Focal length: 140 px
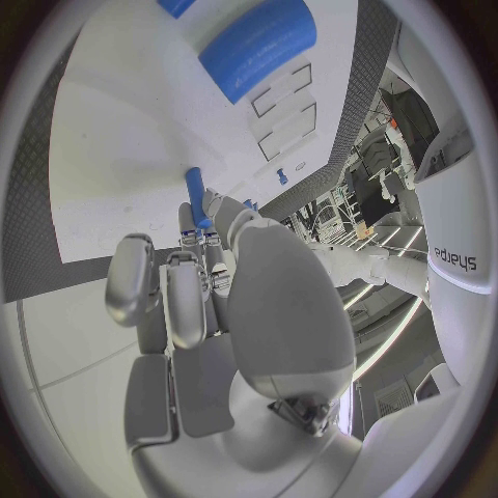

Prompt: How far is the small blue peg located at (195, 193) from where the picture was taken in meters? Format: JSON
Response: {"result_m": 0.123}

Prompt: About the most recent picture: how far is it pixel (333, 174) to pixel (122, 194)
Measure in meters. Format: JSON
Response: {"result_m": 0.543}

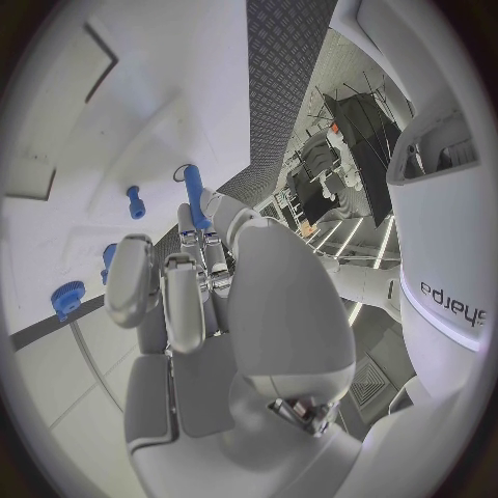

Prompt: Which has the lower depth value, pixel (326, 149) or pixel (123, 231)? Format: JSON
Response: {"result": "pixel (123, 231)"}

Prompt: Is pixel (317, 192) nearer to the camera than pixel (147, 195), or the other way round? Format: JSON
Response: {"result": "pixel (147, 195)"}

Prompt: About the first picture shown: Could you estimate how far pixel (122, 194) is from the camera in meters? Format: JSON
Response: {"result_m": 0.106}

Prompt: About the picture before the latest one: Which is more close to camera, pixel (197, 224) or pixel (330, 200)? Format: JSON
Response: {"result": "pixel (197, 224)"}

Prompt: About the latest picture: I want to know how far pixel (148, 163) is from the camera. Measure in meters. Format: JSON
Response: {"result_m": 0.087}

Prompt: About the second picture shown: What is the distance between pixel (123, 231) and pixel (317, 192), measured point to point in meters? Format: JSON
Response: {"result_m": 2.564}

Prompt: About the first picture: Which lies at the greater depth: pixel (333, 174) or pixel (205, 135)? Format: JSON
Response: {"result": "pixel (333, 174)"}

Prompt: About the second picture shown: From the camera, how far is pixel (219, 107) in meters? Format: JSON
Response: {"result_m": 0.092}

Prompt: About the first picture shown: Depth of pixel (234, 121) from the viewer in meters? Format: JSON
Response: {"result_m": 0.108}

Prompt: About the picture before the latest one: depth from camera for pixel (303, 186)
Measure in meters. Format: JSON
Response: {"result_m": 0.359}

